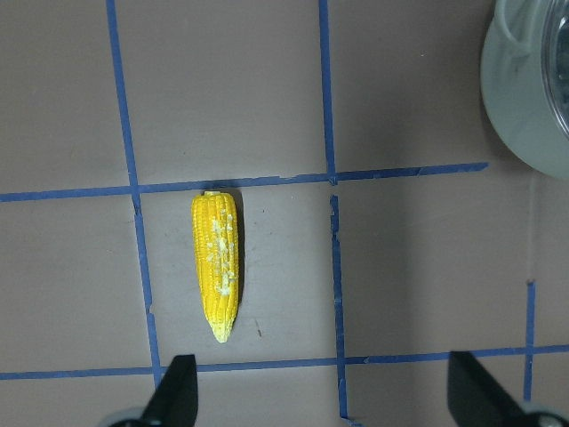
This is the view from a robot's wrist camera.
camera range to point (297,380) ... 53 centimeters.
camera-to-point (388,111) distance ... 47 centimeters.
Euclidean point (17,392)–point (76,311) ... 15 centimeters.
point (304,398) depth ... 54 centimeters.
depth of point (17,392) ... 54 centimeters.
